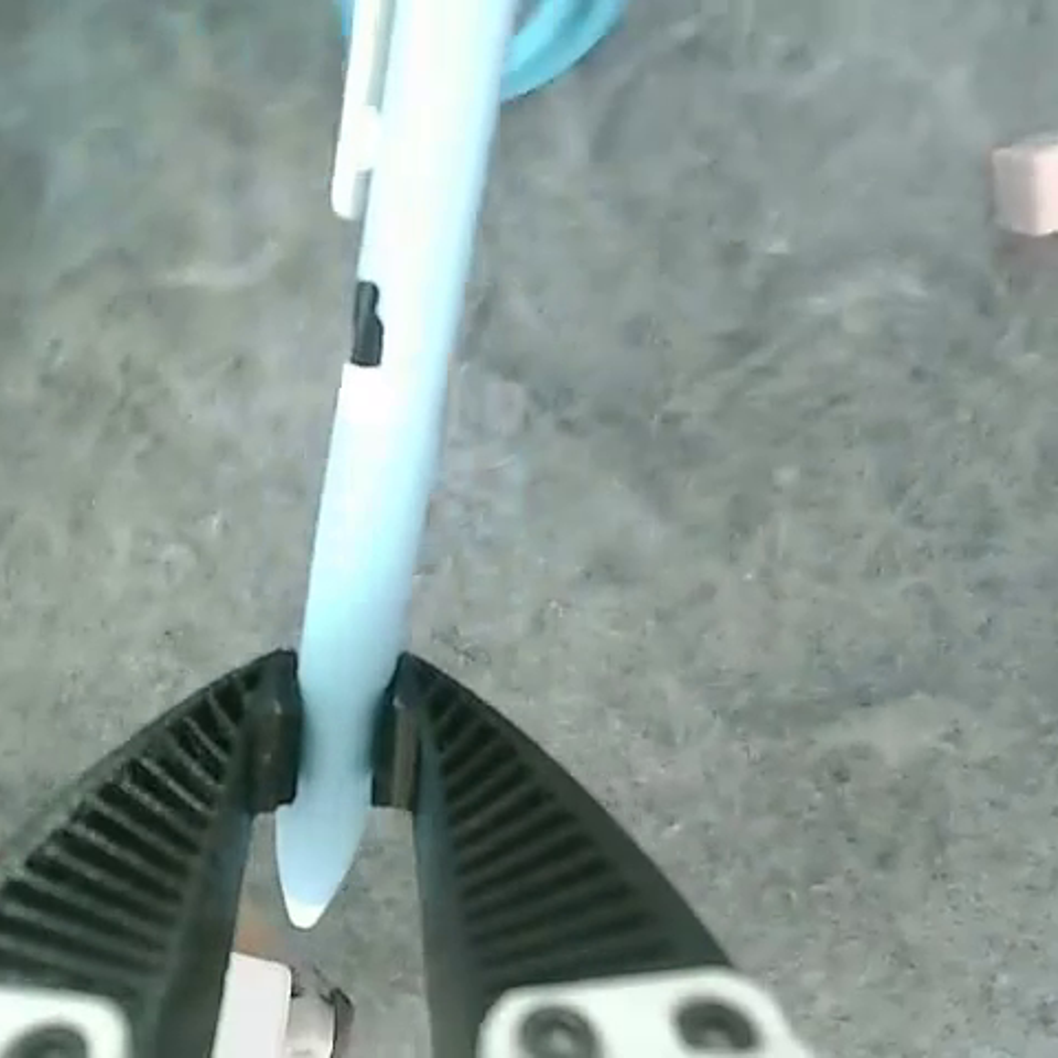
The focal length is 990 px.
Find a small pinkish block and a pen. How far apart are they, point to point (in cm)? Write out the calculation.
Small pinkish block: at (1043, 177), depth ~ 19.0 cm
Pen: at (411, 331), depth ~ 11.5 cm
Gap across the image ~ 13.0 cm
Depth gap = 19.0 - 11.5 = 7.5 cm
Total distance = sqrt(gap across the image**2 + depth gap**2) = sqrt(13.0**2 + 7.5**2) = 15.0 cm
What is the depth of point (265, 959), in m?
0.27
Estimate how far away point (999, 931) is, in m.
0.28
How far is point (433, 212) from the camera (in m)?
0.11
